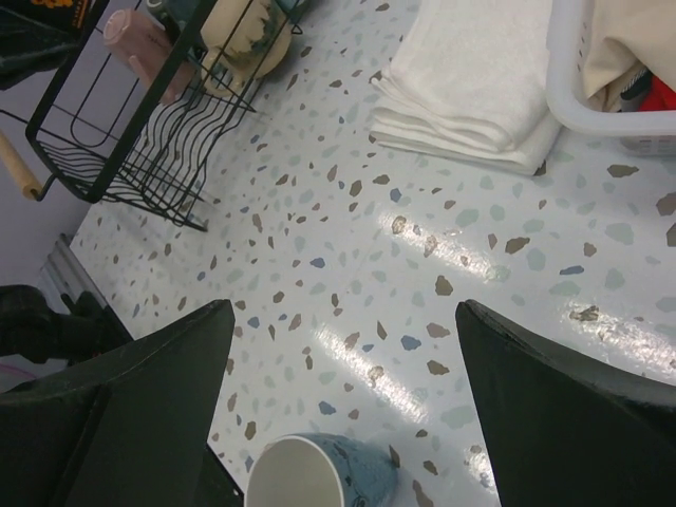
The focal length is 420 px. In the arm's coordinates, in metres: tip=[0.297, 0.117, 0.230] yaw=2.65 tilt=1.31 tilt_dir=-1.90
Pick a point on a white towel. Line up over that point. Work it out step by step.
White towel: at (461, 85)
Going straight down, the gripper lands at: (492, 372)
Error right in the image ~ 0.015 m, ignoring height (the point only appears left of the landing spot because of the viewpoint)
Error up in the image ~ 0.245 m
Image right, in the arm's axes = (cos(yaw), sin(yaw)) = (cos(2.65), sin(2.65)) = (-0.882, 0.472)
Image up, in the arm's axes = (-sin(yaw), cos(yaw)) = (-0.472, -0.882)
Move = error right * image right + error up * image up = 0.015 * (-0.882, 0.472) + 0.245 * (-0.472, -0.882) = (-0.129, -0.209) m
Target = tip + move = (0.297, 0.117) + (-0.129, -0.209) = (0.168, -0.092) m
Length of the move = sqrt((-0.129)**2 + (-0.209)**2) = 0.246 m
Lined up before the move (within 0.02 m)? 0.246 >= 0.02, so no
